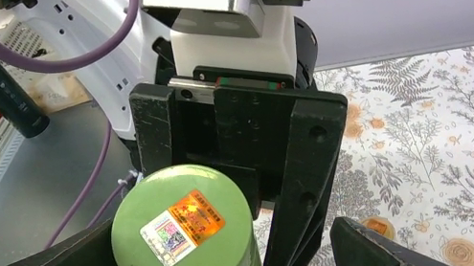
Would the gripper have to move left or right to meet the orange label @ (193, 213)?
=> left
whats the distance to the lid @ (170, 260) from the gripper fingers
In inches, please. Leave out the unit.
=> 1.2
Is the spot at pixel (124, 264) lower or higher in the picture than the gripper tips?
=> lower
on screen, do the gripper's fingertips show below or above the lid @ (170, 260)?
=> above
